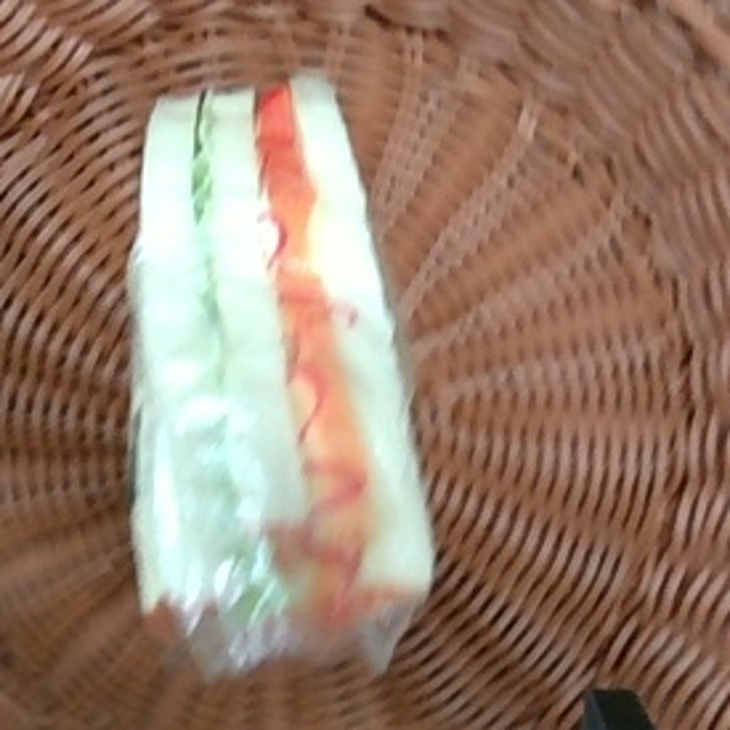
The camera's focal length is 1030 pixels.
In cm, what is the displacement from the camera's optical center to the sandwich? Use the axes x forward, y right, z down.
(19.0, -1.7, 0.3)

